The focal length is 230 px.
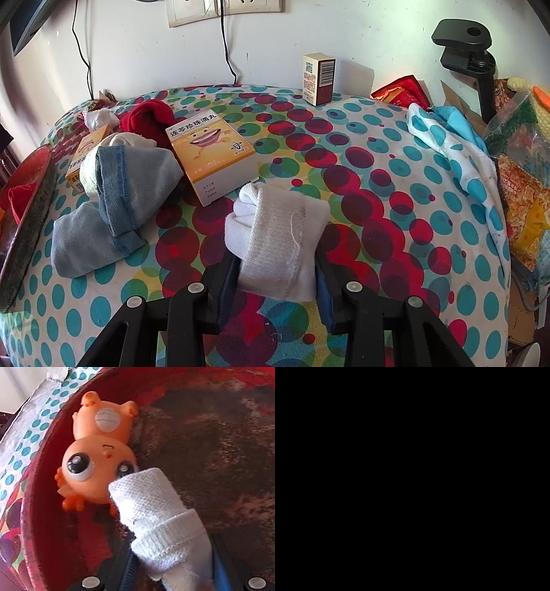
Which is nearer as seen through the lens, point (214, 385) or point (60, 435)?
point (60, 435)

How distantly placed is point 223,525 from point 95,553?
89mm

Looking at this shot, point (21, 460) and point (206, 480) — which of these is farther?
point (21, 460)

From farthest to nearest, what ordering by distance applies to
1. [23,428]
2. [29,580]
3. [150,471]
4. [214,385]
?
1. [23,428]
2. [214,385]
3. [29,580]
4. [150,471]

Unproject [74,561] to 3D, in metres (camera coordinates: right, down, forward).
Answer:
(-0.044, 0.055, 0.146)

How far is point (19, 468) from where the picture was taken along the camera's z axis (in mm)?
420

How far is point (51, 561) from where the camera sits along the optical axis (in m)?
0.128

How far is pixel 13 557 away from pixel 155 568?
0.133 metres

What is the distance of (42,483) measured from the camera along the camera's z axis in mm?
150

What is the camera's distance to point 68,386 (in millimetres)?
536

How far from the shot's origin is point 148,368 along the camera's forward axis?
22.3 cm

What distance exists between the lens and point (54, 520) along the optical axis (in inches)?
5.95

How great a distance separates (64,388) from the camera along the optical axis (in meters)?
0.535

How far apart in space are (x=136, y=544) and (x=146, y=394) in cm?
17.3

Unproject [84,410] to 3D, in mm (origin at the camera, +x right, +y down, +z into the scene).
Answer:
(-40, -48, 159)

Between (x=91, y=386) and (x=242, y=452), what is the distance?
14.4 centimetres

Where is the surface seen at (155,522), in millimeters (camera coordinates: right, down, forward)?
(8, 19, 101)

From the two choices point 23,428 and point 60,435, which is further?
point 23,428

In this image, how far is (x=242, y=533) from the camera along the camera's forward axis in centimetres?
14.0

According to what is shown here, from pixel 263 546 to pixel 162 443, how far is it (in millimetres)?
114

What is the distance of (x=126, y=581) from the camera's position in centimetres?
8.3

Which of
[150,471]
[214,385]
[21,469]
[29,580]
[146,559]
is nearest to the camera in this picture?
[146,559]

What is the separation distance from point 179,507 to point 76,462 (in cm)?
6.7
